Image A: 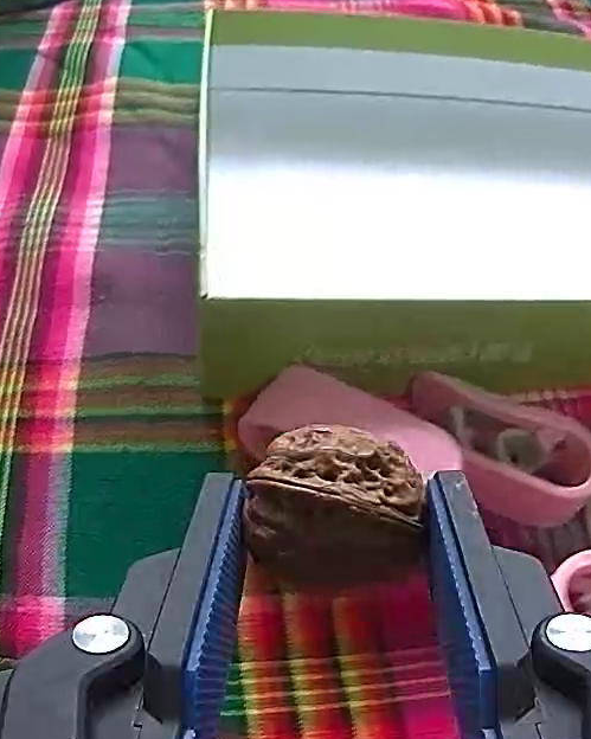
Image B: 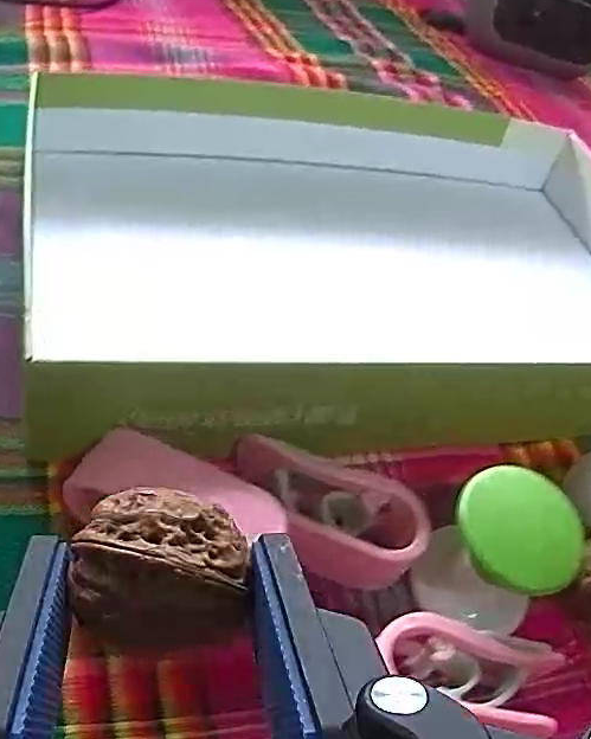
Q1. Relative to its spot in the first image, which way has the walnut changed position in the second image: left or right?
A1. left

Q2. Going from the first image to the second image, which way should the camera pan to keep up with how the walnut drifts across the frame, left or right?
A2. left

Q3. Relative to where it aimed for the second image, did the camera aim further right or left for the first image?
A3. left

